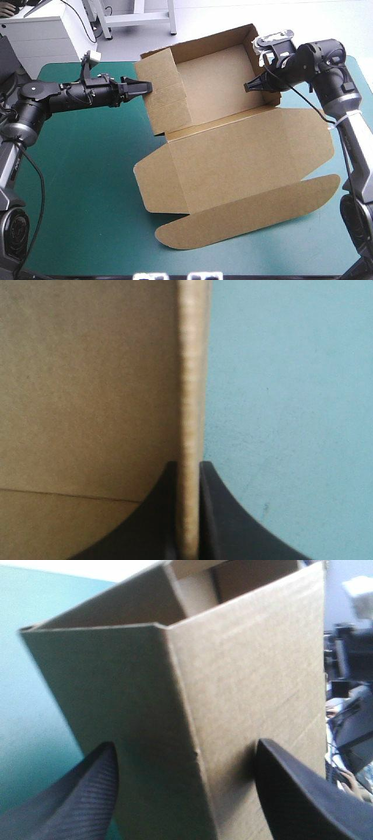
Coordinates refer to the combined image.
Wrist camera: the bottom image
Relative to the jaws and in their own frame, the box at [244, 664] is 2 centimetres right, 4 centimetres up and 0 centimetres forward.
